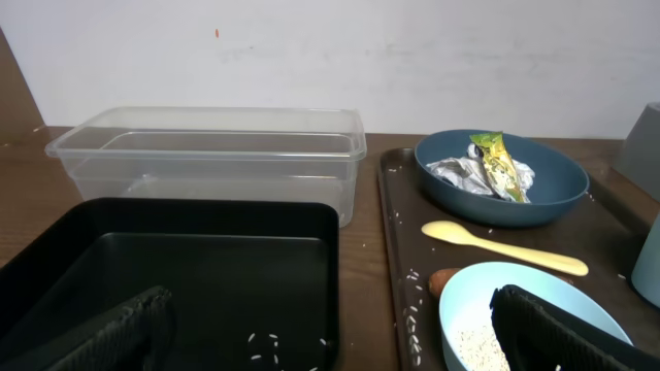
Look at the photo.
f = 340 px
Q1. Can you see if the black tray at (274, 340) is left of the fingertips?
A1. Yep.

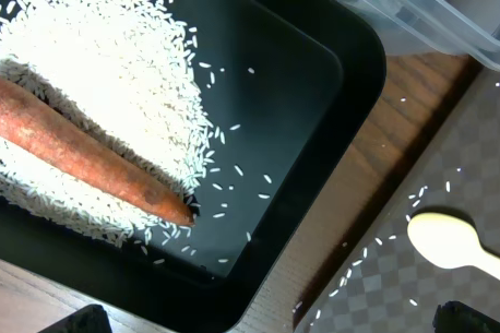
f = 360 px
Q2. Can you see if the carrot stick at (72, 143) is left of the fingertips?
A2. Yep.

